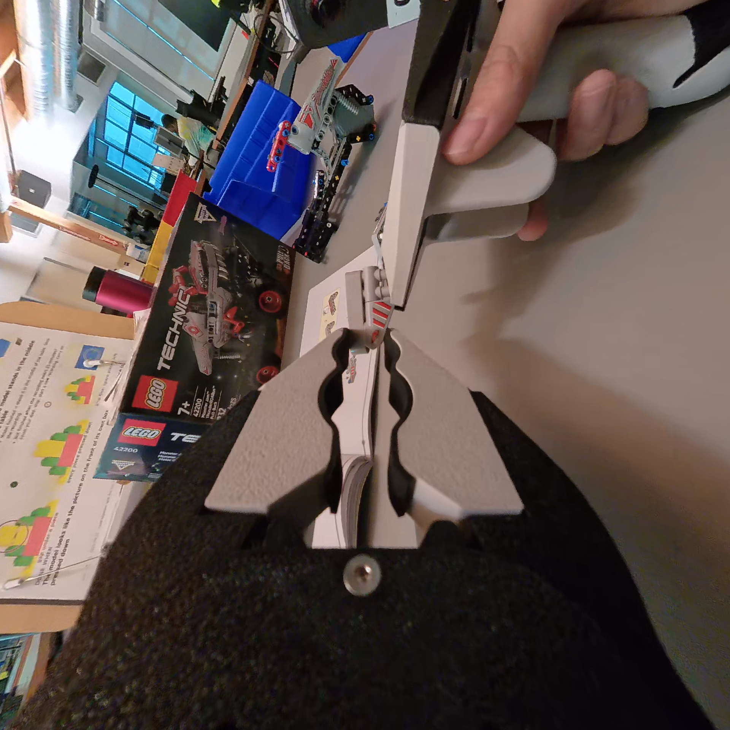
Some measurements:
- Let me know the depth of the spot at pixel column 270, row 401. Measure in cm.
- The depth is 9.2 cm.
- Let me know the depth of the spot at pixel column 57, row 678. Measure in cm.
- The depth is 4.3 cm.
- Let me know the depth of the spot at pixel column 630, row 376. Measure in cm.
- The depth is 12.4 cm.
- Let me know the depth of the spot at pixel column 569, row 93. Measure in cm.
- The depth is 12.3 cm.
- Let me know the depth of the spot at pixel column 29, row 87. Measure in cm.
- The depth is 473.2 cm.
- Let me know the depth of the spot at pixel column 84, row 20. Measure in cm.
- The depth is 493.1 cm.
